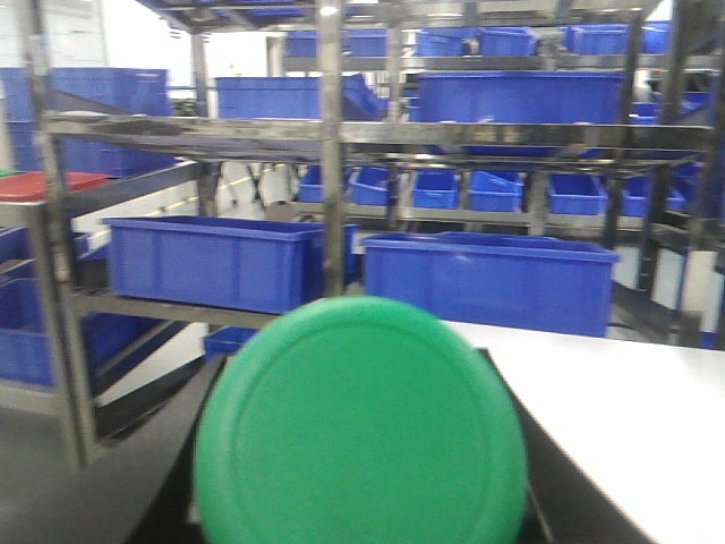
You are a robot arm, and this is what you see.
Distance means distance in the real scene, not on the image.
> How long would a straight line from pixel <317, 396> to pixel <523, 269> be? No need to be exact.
around 100 cm
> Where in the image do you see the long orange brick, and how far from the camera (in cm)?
long orange brick not found
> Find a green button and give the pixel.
<360, 425>
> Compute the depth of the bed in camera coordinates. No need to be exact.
bed not found
